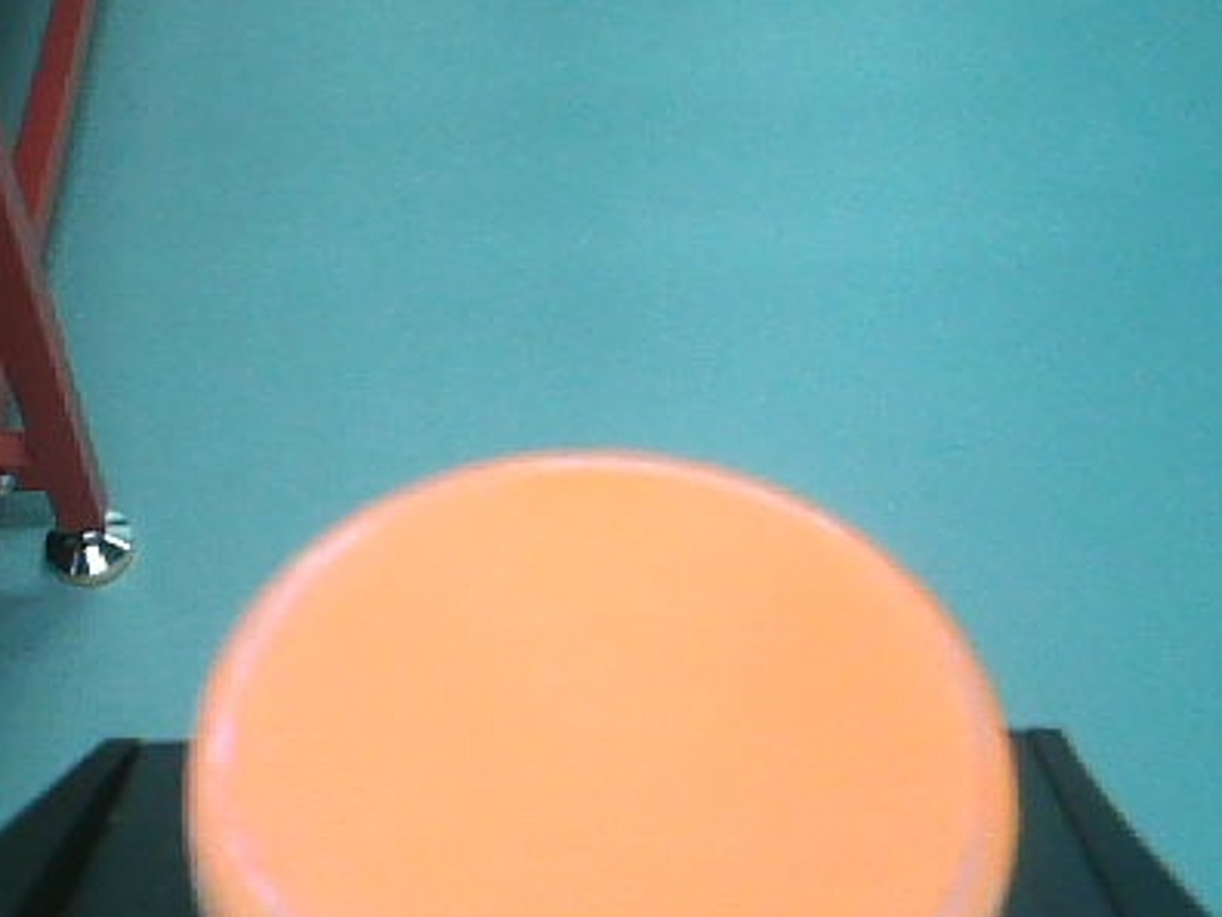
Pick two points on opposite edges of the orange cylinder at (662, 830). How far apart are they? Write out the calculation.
Real size ≈ 4.8 cm
Edges: (189, 830), (1016, 830)
Size in the image = 1016 - 189 = 827 px
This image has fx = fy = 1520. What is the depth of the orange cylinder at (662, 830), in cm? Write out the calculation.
Depth = focal length × real size / size in the image = 1520 × 4.8 / 827 = 8.8 cm
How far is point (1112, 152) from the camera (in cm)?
183.5
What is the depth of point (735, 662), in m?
0.096
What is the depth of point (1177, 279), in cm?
167.8
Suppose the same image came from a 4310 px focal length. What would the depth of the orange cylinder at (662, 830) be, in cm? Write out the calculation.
Depth = focal length × real size / size in the image = 4310 × 4.8 / 827 = 25.0 cm
